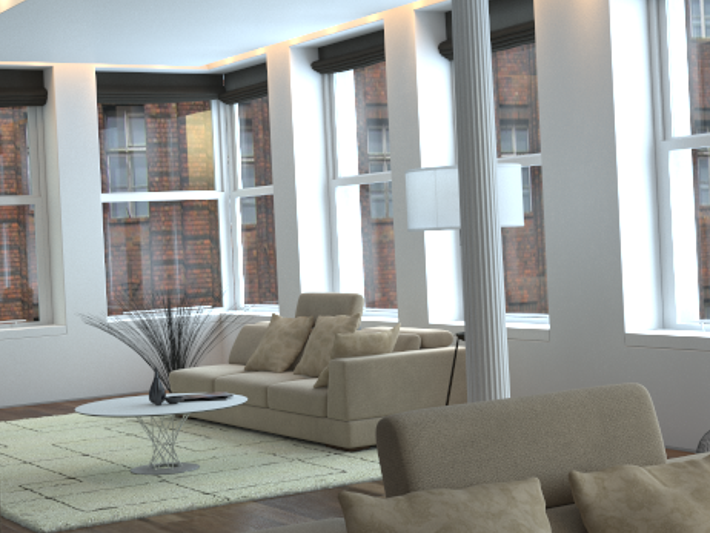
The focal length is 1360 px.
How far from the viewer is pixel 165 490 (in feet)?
24.2

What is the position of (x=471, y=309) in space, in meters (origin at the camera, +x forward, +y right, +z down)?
(5.75, 0.49, 0.18)

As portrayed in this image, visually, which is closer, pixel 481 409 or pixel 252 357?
pixel 481 409

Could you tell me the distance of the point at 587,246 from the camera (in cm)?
863

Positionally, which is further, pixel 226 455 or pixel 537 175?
pixel 537 175

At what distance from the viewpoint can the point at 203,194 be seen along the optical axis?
13.2 metres

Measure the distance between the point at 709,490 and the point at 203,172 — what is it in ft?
34.2

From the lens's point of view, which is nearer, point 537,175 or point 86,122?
point 537,175

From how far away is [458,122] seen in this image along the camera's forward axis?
5.76 metres

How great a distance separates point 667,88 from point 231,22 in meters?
3.40

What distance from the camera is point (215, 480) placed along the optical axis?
764 cm

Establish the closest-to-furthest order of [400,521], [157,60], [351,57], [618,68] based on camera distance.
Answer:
[400,521], [618,68], [351,57], [157,60]

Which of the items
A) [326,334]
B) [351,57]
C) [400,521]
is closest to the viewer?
[400,521]

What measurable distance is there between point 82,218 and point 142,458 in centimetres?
420

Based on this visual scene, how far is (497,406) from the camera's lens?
10.5 ft

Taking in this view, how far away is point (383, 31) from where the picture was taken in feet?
35.8

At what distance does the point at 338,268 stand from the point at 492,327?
19.9 feet

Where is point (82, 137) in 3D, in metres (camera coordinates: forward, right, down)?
(12.22, -2.46, -1.17)

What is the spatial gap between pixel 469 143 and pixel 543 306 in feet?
13.1

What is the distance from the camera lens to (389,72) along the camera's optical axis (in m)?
10.4

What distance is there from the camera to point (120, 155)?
1281cm

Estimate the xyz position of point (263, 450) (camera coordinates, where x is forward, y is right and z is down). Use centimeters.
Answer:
(863, -58, 117)

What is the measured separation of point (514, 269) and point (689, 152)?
1850mm
